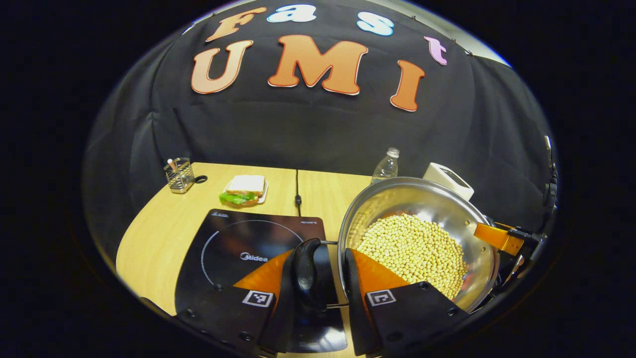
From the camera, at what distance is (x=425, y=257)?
0.150m

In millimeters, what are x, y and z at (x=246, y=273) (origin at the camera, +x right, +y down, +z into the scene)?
(-114, 166, 192)

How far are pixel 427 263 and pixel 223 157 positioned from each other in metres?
0.827

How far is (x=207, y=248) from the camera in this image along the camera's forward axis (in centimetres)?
21.5

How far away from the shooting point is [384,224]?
19.9cm

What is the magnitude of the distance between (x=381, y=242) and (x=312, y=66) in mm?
652

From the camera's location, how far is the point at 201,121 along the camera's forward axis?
0.544 meters

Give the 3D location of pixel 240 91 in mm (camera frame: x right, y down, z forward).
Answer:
(-317, -412, 490)

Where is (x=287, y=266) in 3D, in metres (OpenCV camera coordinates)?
(-0.023, 0.073, 0.101)

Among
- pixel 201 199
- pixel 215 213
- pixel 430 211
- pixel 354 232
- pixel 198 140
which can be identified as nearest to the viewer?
pixel 354 232

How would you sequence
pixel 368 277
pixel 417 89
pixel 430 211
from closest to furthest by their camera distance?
pixel 368 277
pixel 430 211
pixel 417 89

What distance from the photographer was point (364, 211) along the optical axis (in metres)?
0.175

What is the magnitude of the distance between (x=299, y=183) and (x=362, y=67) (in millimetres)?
580

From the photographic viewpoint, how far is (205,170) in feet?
1.733

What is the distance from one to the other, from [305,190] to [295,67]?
0.528 meters

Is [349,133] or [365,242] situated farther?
[349,133]

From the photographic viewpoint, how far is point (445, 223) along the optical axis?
0.599 feet

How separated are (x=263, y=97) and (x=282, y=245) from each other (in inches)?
23.12

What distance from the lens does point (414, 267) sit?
14.1 centimetres

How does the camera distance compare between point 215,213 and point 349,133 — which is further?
point 349,133

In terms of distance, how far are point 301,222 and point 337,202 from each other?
18.1 cm

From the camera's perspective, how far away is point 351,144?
2.168ft

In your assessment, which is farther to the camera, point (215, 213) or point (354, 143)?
point (354, 143)
